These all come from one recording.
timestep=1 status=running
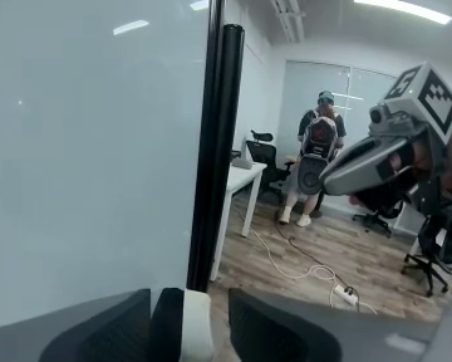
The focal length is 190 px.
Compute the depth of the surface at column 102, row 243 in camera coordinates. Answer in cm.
I'd estimate 8.1 centimetres.

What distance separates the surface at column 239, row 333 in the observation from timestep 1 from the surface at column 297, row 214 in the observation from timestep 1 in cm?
Best guess: 280.1 centimetres.

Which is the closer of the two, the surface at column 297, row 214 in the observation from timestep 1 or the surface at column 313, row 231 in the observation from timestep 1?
Should be the surface at column 313, row 231 in the observation from timestep 1.

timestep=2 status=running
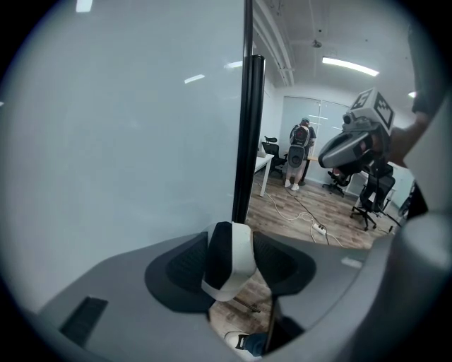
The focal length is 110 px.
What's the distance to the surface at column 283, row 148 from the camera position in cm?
Maybe 297.7 centimetres.

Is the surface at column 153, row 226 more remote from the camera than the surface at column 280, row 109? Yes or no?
No.

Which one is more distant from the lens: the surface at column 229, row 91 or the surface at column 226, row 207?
The surface at column 226, row 207 is further away.

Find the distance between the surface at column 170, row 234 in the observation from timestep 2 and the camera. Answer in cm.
It's 8.0 centimetres away.

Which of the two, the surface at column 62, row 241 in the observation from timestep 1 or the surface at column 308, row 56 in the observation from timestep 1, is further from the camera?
the surface at column 308, row 56 in the observation from timestep 1

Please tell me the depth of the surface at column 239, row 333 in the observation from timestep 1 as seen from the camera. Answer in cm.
The camera is 7.8 centimetres from the surface at column 239, row 333 in the observation from timestep 1.

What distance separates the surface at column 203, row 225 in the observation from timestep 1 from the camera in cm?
I'd say 18.6 centimetres.

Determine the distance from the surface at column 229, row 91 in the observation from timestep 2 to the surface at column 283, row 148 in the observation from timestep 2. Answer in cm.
My estimate is 347.8 centimetres.

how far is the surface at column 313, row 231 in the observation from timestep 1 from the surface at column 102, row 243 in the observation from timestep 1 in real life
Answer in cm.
I get 254.8 centimetres.

